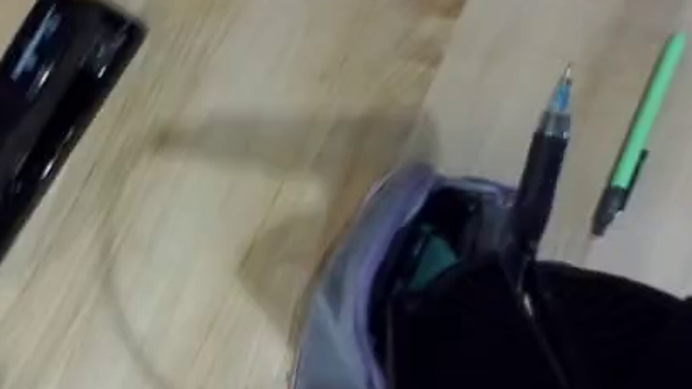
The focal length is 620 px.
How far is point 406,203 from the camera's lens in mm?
297

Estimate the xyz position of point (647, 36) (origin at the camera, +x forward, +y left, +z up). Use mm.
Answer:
(405, -200, 105)

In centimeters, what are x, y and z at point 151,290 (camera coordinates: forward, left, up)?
(37.5, 11.7, -5.8)

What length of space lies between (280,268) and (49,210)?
0.140m

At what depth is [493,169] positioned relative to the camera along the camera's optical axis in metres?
0.392

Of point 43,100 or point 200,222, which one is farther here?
point 200,222

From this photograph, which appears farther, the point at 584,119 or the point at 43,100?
the point at 584,119

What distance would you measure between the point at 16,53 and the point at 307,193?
0.560ft

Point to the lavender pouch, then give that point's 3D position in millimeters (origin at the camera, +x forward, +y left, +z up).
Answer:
(362, 335), at (298, -8, -69)

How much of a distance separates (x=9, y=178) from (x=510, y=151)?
295 millimetres

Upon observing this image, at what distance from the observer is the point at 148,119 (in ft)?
1.261

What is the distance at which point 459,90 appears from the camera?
396mm

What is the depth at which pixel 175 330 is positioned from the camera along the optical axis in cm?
37.4

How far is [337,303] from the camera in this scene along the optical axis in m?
0.309

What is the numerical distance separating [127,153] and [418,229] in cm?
18.2

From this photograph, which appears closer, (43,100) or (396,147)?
(43,100)

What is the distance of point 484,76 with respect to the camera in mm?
397

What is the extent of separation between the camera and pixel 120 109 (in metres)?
0.384

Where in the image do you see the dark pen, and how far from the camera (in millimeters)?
[540,163], 194 millimeters
